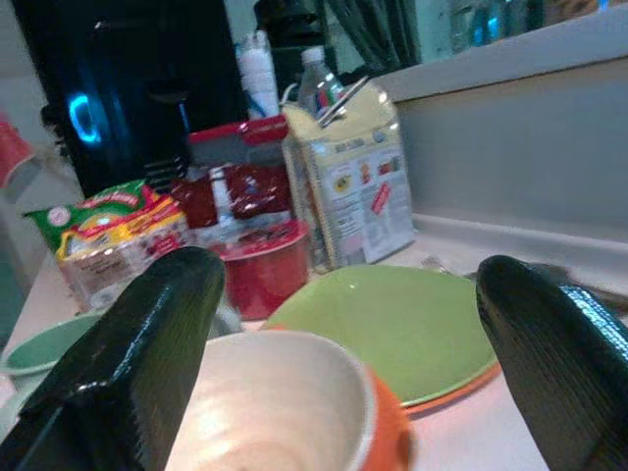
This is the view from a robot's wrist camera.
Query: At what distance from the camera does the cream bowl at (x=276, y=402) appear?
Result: About 0.243 m.
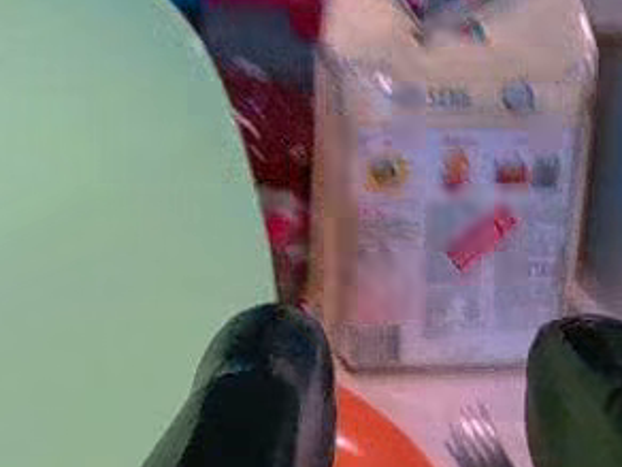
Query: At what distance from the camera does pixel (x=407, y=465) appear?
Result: About 0.363 m.
